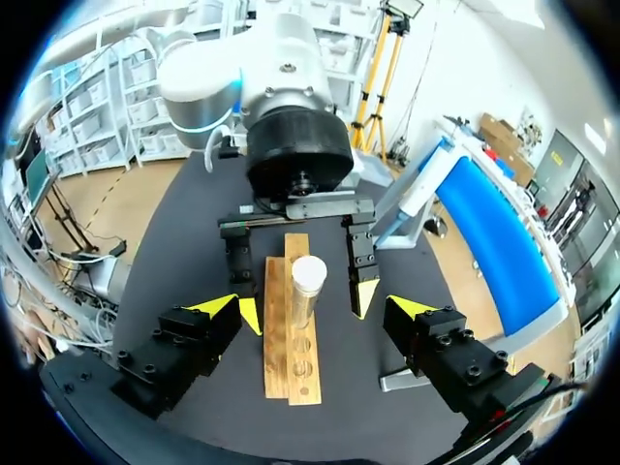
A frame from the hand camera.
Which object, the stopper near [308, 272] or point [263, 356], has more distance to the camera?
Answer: Point [263, 356] lies farther out.
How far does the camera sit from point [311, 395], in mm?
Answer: Maybe 165 mm.
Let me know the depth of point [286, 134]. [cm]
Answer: Looks like 9.7 cm.
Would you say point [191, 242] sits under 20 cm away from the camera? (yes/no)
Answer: No
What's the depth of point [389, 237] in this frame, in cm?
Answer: The depth is 43.8 cm.
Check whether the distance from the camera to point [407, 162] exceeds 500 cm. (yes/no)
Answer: No
